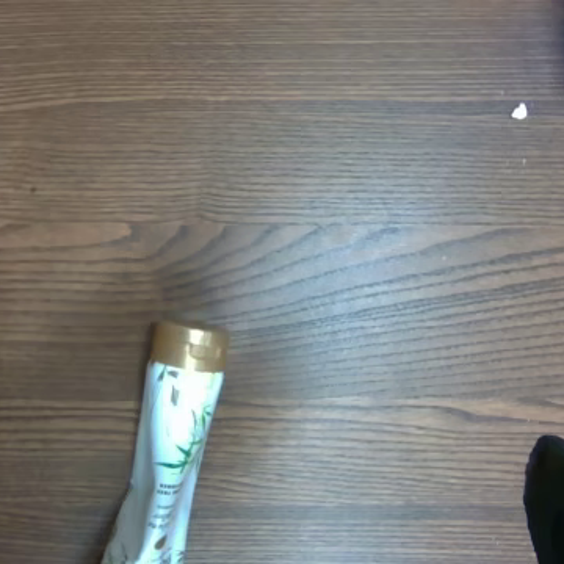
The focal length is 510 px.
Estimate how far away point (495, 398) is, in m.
0.351
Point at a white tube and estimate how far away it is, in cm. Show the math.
Pixel: (190, 345)
Edge pixels: (137, 441), (201, 455)
Apparent span = sqrt((201 - 137)^2 + (455 - 441)^2) = 66 px
Real span: about 4.2 cm
Distance = focal length * real span / apparent span = 510 * 4.2 / 66 = 32.5 cm
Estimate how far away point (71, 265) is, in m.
0.351
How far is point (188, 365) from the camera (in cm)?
30.0
